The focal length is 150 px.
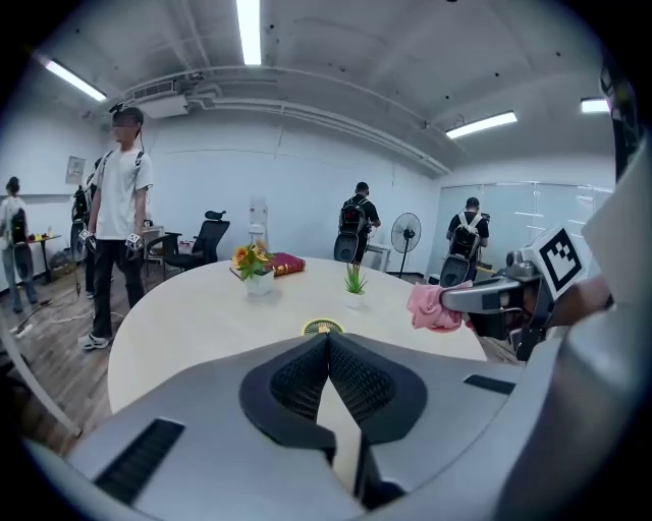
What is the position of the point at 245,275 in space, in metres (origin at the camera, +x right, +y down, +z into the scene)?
(-0.215, 0.044, 0.382)

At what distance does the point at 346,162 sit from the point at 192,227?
3.245 metres

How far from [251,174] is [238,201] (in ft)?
1.785

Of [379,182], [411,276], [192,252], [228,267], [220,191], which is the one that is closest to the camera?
[228,267]

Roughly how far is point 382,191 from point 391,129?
4.606 ft

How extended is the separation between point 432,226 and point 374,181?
2.138 metres

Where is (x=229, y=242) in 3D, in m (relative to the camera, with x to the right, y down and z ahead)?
(-1.747, -0.288, 2.533)

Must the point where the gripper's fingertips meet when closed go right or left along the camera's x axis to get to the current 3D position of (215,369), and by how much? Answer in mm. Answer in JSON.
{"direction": "left", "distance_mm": 58}

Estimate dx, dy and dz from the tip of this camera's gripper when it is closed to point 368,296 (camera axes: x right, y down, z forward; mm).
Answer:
(137, 79, 407)

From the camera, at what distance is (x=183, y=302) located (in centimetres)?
32.0

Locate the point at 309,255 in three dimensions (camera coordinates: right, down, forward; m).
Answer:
(-0.334, -0.052, 2.997)

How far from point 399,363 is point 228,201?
3118 millimetres

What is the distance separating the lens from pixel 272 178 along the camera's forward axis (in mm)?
2539

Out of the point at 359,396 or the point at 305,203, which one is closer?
the point at 359,396

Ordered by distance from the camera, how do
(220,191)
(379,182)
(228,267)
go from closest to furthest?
(228,267) < (220,191) < (379,182)

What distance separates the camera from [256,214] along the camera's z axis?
2.462 meters

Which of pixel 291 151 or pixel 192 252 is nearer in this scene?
pixel 192 252

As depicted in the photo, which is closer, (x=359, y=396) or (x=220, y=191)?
(x=359, y=396)

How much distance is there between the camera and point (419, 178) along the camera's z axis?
338.5cm

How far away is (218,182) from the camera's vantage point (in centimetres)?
227.5

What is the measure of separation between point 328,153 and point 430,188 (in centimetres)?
290.6

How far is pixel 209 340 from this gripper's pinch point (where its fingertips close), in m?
0.285

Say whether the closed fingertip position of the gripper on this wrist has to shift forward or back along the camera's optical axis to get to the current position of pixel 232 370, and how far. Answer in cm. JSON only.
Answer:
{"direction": "back", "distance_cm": 5.6}

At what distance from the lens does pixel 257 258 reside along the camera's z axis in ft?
1.281

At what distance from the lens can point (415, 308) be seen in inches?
8.39

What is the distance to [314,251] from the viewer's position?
9.874ft

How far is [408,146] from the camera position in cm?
254.4
